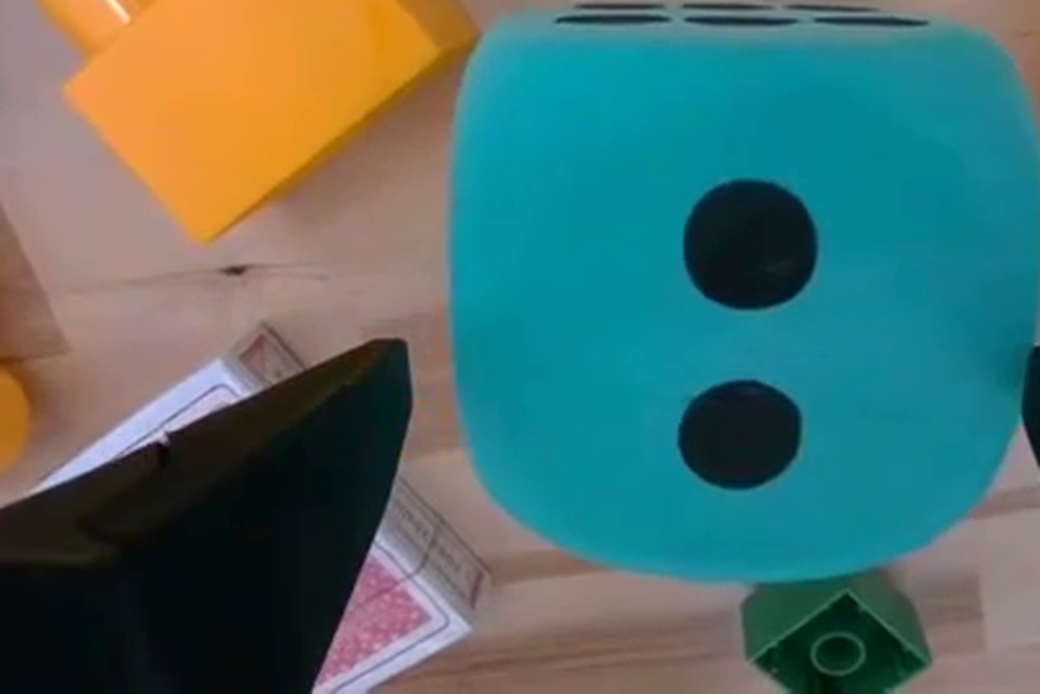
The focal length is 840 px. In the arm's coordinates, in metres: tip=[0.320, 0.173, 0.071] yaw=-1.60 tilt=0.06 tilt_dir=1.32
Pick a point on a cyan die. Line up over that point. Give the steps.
Cyan die: pixel (747, 318)
Where the gripper would land: (724, 366)
Offset right in the picture ≈ 0.003 m
Offset up in the picture ≈ 0.007 m
Picture right, in the arm's axes = (cos(yaw), sin(yaw)) = (cos(-1.60), sin(-1.60)) = (-0.029, -1.000)
Picture up, in the arm's axes = (-sin(yaw), cos(yaw)) = (1.000, -0.029)
Move = offset right × picture right + offset up × picture up = 0.003 × (-0.029, -1.000) + 0.007 × (1.000, -0.029) = (0.007, -0.003) m
New position = tip + move = (0.320, 0.173) + (0.007, -0.003) = (0.327, 0.170) m
Distance to move = √(0.007² + (-0.003)²) = 0.008 m
Already lined up (within 0.02 m)? 0.008 < 0.02, so yes
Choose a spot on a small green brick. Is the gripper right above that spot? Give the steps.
Small green brick: pixel (837, 638)
Where the gripper would land: (724, 366)
Offset right in the picture ≈ 0.033 m
Offset up in the picture ≈ -0.109 m
Picture right, in the arm's axes = (cos(yaw), sin(yaw)) = (cos(-1.60), sin(-1.60)) = (-0.029, -1.000)
Picture up, in the arm's axes = (-sin(yaw), cos(yaw)) = (1.000, -0.029)
Move = offset right × picture right + offset up × picture up = 0.033 × (-0.029, -1.000) + (-0.109) × (1.000, -0.029) = (-0.110, -0.030) m
New position = tip + move = (0.320, 0.173) + (-0.110, -0.030) = (0.210, 0.143) m
Distance to move = √((-0.110)² + (-0.030)²) = 0.114 m
Lined up (within 0.02 m)? 0.114 ≥ 0.02, so no
